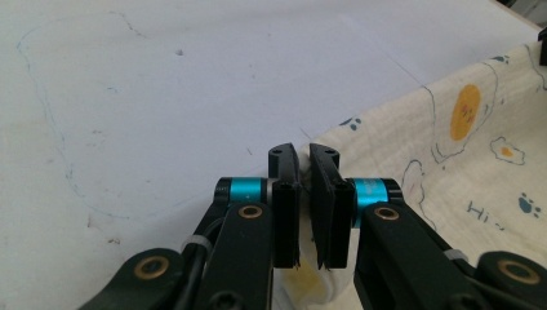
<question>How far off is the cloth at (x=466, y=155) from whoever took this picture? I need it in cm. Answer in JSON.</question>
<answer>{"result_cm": 20.1}</answer>
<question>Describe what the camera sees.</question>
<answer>A black gripper with bright blue cylindrical parts reaches over a pale, flat surface with faint pen marks on it. To the right lies a cream fabric printed with simple line drawings, paw prints and yellow patches.</answer>
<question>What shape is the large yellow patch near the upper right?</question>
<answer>Oval</answer>
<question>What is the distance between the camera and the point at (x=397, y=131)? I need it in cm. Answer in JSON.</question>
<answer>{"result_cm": 15.1}</answer>
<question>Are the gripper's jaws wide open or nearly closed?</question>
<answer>Nearly closed</answer>
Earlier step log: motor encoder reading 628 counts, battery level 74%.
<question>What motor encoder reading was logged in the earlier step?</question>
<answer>The motor encoder reading was 628 counts.</answer>
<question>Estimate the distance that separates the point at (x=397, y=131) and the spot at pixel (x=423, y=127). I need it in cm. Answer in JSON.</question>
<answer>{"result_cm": 2.8}</answer>
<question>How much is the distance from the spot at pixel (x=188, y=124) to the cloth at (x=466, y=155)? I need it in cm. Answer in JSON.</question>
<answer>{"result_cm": 19.5}</answer>
